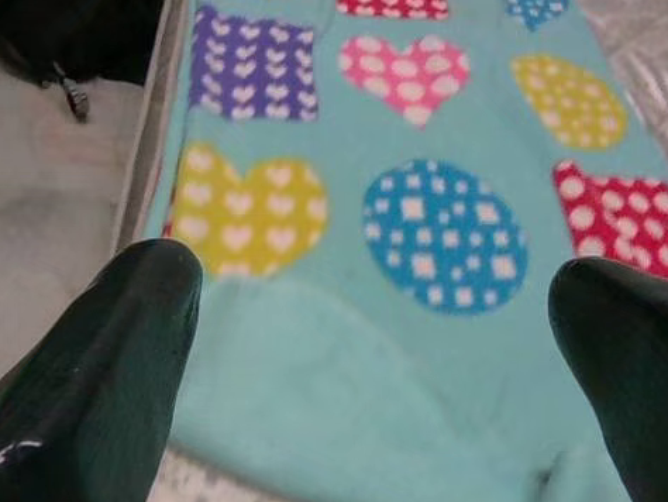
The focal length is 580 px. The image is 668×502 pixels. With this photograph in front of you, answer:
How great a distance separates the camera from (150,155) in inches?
17.50

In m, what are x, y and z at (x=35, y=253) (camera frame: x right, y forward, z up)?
(-0.434, 0.833, -0.003)

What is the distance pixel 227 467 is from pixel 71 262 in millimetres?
623

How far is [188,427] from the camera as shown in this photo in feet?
1.029

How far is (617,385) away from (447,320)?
0.310 m

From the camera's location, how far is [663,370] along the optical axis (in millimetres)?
72

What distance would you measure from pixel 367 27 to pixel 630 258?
13.09 inches

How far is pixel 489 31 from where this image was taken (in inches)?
24.19

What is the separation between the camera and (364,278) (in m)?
0.396

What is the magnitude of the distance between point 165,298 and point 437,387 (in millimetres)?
300

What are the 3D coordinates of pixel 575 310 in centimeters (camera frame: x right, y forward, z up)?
(4.1, 9.6, -1.0)

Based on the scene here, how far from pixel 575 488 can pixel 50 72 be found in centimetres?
101.1

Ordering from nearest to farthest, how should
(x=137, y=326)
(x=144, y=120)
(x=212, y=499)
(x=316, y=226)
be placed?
(x=137, y=326) < (x=212, y=499) < (x=316, y=226) < (x=144, y=120)

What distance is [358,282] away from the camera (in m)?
0.393

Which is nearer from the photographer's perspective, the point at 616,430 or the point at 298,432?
the point at 616,430

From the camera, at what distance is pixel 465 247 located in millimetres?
430

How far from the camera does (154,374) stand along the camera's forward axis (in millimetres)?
79

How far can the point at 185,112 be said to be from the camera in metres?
0.452

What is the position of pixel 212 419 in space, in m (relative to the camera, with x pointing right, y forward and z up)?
(-0.067, 0.317, -0.093)

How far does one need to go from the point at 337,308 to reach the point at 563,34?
0.477 metres

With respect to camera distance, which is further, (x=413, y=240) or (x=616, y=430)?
(x=413, y=240)

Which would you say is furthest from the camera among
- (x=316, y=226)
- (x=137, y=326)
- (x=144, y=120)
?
(x=144, y=120)

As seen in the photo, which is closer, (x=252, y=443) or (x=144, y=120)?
(x=252, y=443)
